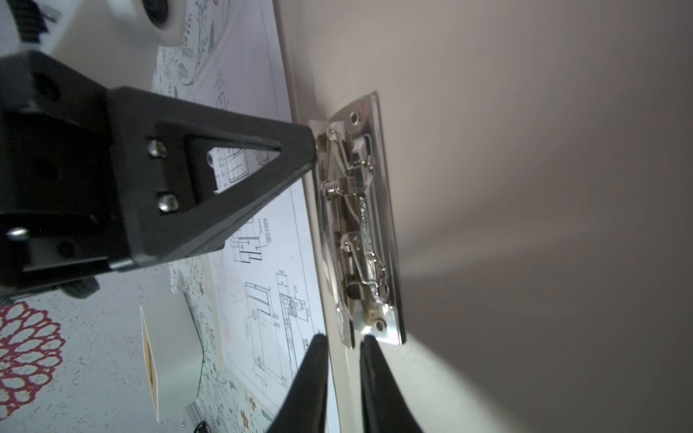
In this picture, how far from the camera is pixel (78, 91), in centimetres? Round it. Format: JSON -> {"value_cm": 8}
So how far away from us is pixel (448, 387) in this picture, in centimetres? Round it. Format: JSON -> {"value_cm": 9}
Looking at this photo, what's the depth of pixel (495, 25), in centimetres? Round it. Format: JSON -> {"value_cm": 7}
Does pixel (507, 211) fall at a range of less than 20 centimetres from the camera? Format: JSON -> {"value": true}
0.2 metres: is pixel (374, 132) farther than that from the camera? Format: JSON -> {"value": false}
